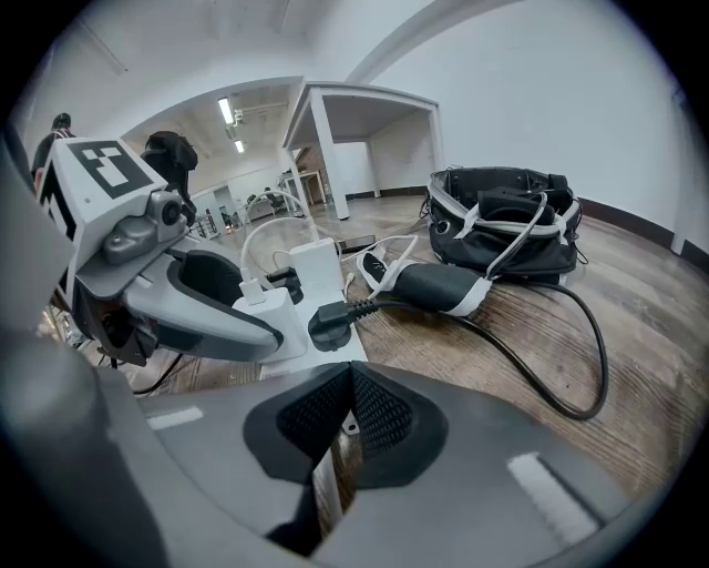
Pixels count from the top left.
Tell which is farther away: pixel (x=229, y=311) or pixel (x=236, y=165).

pixel (x=236, y=165)

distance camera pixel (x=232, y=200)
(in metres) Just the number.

4.81

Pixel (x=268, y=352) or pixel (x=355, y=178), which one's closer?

pixel (x=268, y=352)

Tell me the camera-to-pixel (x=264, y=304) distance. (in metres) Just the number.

0.11

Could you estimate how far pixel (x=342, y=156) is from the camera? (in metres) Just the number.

2.28

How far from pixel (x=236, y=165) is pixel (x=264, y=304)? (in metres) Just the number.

7.02

